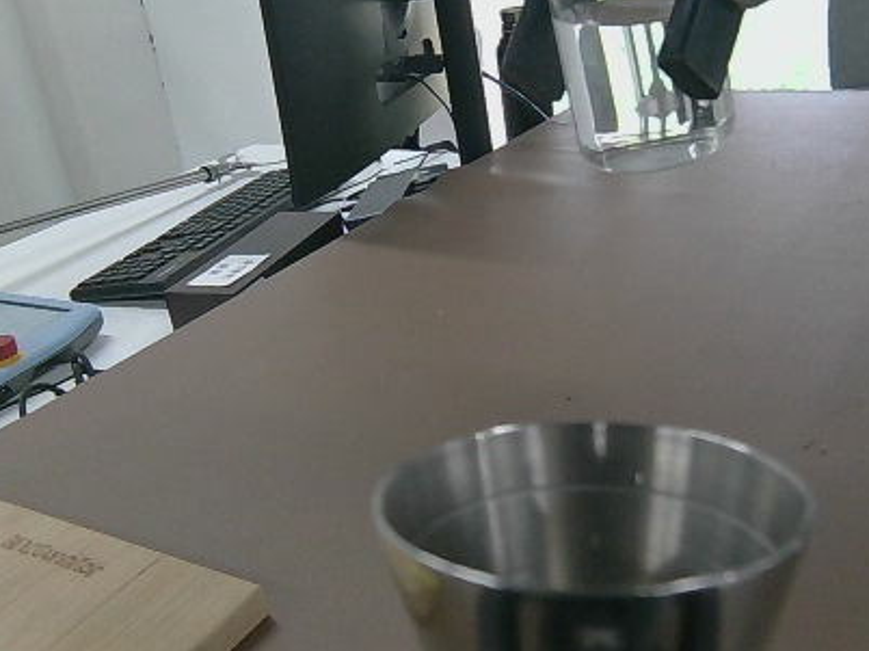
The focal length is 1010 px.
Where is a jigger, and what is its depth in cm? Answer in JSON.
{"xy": [517, 591], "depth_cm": 17.3}
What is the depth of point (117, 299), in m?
1.121
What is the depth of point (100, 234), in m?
1.356
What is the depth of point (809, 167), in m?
0.976
